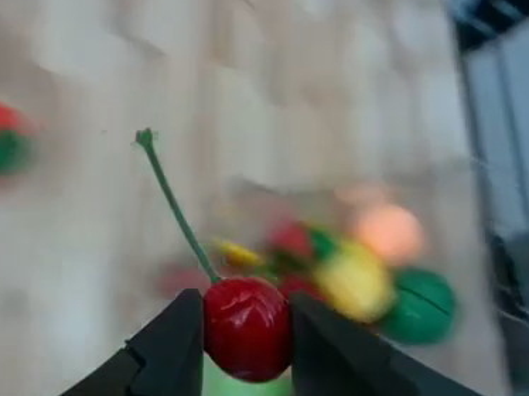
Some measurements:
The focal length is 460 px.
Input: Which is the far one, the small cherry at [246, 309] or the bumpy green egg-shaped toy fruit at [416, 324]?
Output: Probably the bumpy green egg-shaped toy fruit.
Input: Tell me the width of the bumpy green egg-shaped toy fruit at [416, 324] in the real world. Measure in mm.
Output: 47mm, roughly.
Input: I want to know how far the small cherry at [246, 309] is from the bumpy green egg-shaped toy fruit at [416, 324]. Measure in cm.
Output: It's about 28.7cm.
